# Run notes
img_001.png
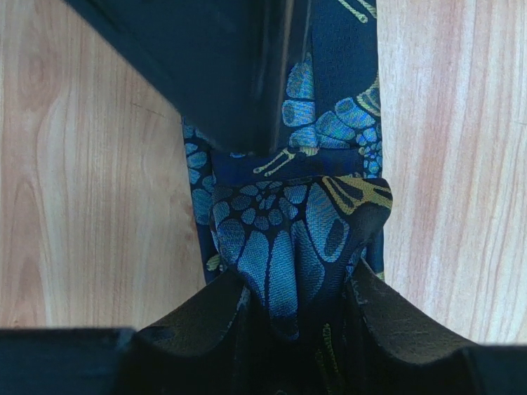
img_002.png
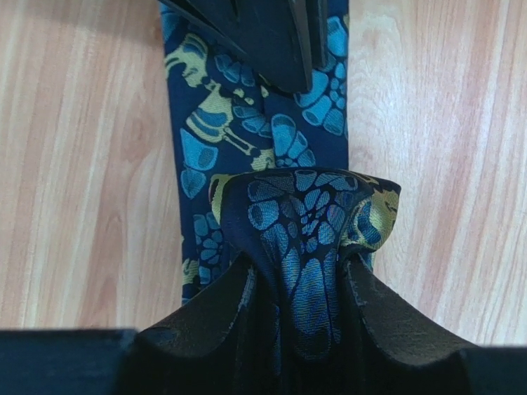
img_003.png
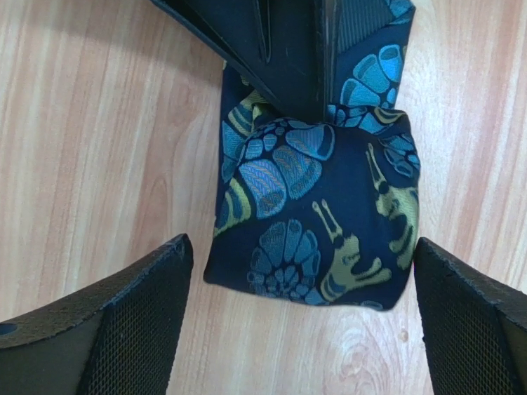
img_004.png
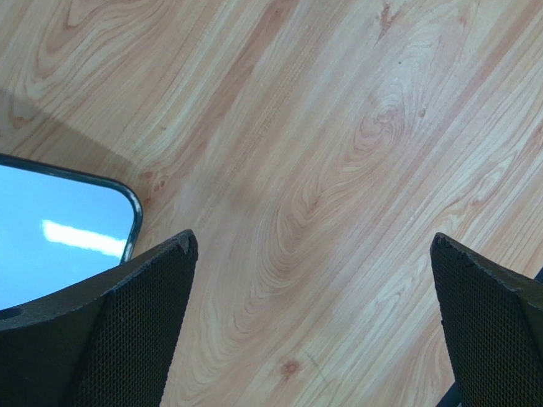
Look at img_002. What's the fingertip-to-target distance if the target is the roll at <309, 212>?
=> approximately 29 mm
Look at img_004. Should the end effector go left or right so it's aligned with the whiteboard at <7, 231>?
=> left
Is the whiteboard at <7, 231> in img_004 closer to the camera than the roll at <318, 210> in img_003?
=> no
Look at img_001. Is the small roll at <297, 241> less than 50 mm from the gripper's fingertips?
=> yes
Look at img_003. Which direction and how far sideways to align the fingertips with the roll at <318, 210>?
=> right 5 mm
